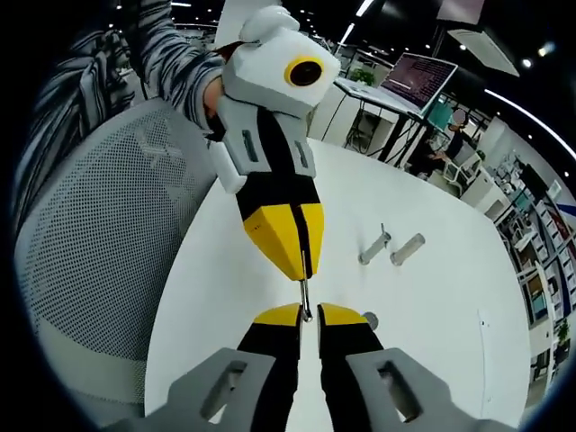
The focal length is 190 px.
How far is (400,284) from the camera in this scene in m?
0.252

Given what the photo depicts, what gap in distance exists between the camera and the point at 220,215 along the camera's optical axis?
254mm

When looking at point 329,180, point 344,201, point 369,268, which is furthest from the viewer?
point 329,180

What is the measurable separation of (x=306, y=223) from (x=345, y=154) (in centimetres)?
40.8

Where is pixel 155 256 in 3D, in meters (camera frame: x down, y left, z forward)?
(0.046, 0.185, 0.189)

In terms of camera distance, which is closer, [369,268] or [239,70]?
[239,70]

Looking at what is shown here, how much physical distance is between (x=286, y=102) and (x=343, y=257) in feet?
0.687

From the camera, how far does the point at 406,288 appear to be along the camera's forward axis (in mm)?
250

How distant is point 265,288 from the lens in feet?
0.675

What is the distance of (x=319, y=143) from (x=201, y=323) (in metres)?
0.467

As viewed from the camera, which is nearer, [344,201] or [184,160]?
[184,160]

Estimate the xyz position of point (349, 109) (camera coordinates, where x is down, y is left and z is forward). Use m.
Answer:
(-1.079, -0.483, 1.589)

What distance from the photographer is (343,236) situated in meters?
0.286

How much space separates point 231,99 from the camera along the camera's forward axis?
107 millimetres

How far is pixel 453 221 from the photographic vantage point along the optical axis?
1.416ft

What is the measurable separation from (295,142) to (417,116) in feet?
1.617

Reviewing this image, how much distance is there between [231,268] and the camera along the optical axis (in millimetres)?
211
